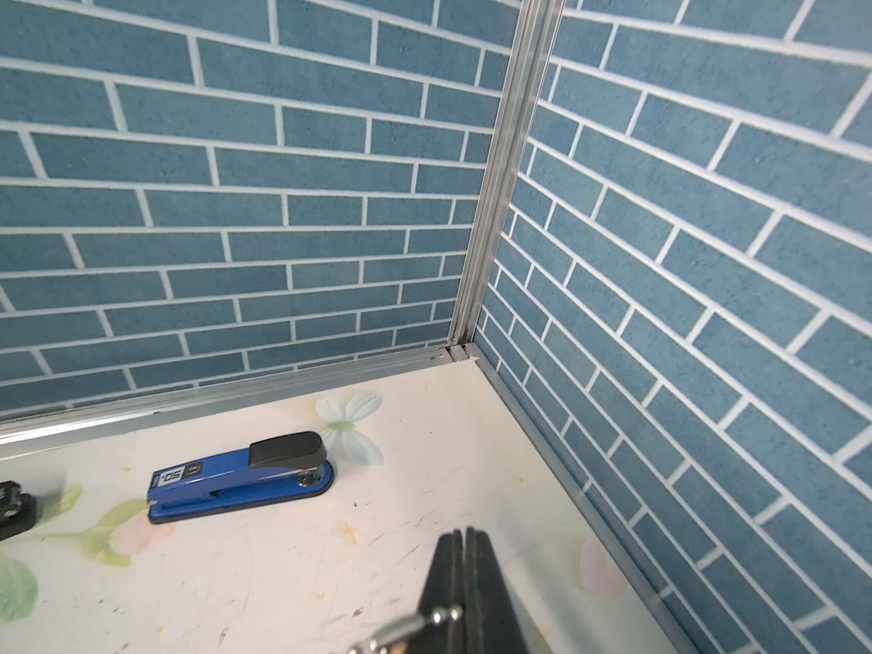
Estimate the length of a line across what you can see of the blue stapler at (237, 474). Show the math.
Physical size ≈ 5.5 cm
Opposite edges: (233, 451), (243, 508)
Size in pixels = √((243 - 233)² + (508 - 451)²) = 58 px
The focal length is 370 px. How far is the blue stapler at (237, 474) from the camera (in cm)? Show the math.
Distance from the camera = focal length × physical size / size in pixels = 370 × 5.5 / 58 = 35.1 cm
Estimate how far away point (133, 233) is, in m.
0.366
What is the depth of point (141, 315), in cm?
41.6
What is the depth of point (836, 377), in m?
0.256
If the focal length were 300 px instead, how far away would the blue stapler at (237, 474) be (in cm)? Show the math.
Distance from the camera = focal length × physical size / size in pixels = 300 × 5.5 / 58 = 28.4 cm
